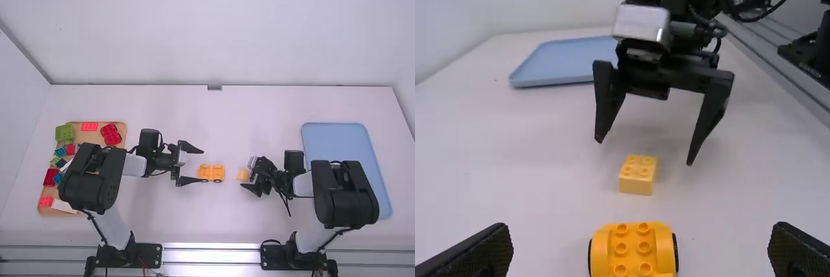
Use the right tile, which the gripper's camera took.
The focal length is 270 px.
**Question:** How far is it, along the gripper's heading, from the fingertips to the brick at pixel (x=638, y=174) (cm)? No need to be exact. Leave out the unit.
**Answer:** 14

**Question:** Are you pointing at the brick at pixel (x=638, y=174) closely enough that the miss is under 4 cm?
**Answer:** no

